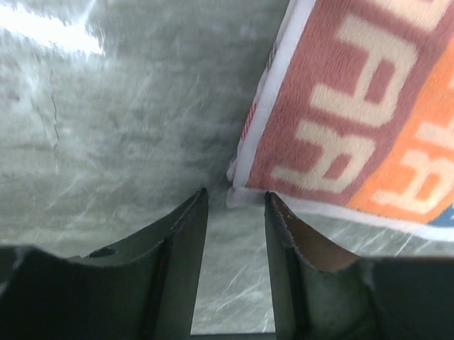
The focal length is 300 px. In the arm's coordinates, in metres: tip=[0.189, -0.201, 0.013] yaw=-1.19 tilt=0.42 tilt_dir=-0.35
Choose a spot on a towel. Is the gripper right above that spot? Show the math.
Towel: pixel (369, 130)
Spot straight below the gripper: (234, 195)
Offset right in the picture ~ 0.062 m
Offset up in the picture ~ 0.032 m
Picture right, in the arm's axes = (cos(yaw), sin(yaw)) = (cos(-1.19), sin(-1.19)) = (0.372, -0.928)
Picture up, in the arm's axes = (-sin(yaw), cos(yaw)) = (0.928, 0.372)
Move = offset right * picture right + offset up * picture up = 0.062 * (0.372, -0.928) + 0.032 * (0.928, 0.372) = (0.053, -0.046) m
Target = tip + move = (0.189, -0.201) + (0.053, -0.046) = (0.242, -0.247) m
Distance to move = sqrt(0.053**2 + (-0.046)**2) = 0.070 m
Lined up (within 0.02 m)? 0.070 >= 0.02, so no
